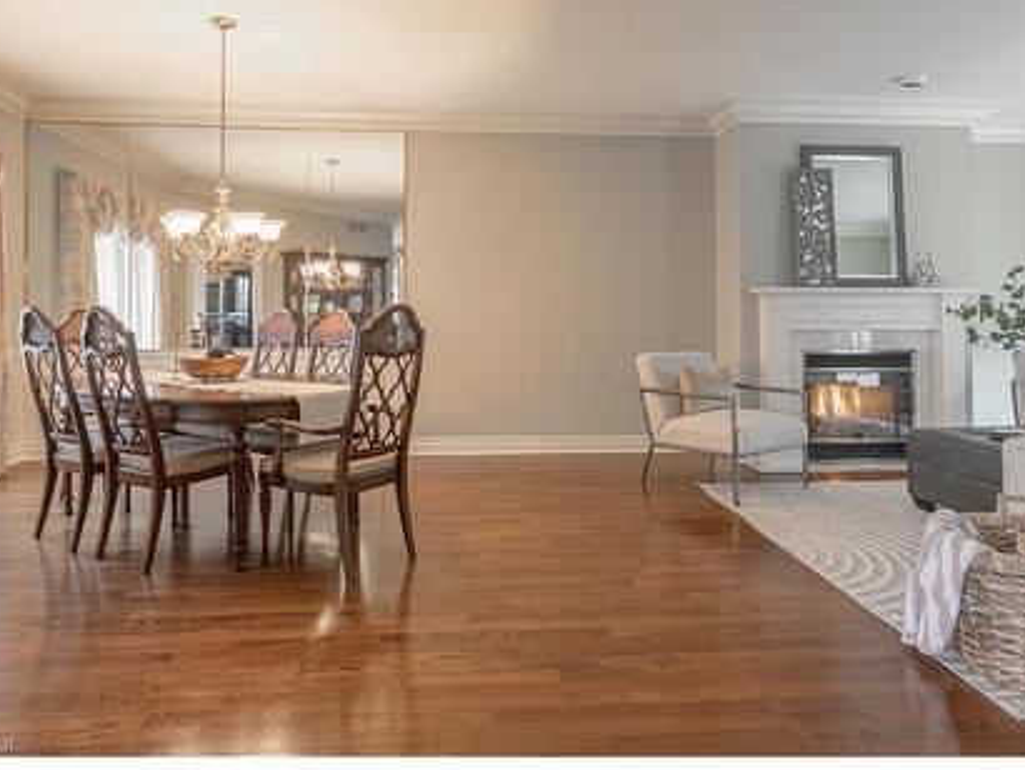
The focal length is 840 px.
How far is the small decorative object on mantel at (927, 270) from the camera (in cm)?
591.8
